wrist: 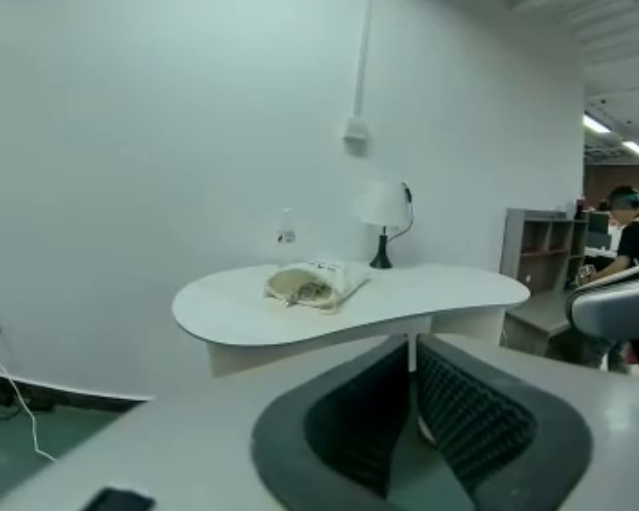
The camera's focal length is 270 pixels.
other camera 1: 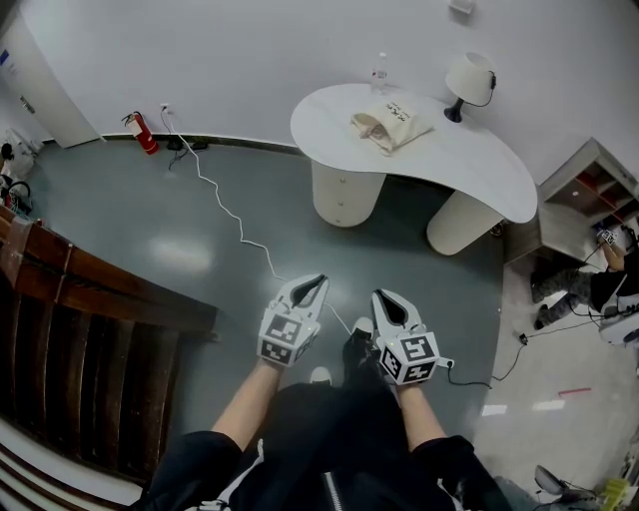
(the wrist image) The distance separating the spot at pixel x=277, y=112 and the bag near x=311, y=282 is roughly 68 cm.
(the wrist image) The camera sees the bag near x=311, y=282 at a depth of 82 cm.
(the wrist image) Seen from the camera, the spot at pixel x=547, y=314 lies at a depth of 128 cm.
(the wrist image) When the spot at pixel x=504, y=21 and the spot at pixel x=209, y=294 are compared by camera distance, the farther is the spot at pixel x=504, y=21.
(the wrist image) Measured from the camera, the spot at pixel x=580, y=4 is 80 cm away.
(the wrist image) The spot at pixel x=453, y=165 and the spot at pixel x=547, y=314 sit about 110 cm from each other.
